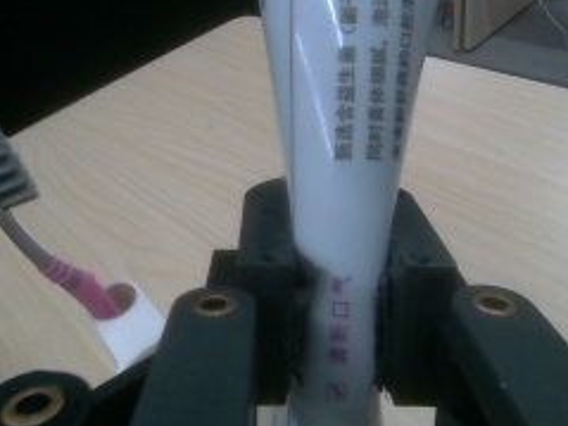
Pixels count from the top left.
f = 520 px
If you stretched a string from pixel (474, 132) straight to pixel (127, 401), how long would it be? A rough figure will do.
39 cm
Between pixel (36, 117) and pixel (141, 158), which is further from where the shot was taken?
Pixel (36, 117)
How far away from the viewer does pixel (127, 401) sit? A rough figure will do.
7 cm
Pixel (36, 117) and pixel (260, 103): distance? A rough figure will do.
30 cm
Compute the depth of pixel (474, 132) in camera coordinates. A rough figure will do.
41 cm
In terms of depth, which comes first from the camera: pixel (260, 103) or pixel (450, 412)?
Pixel (450, 412)
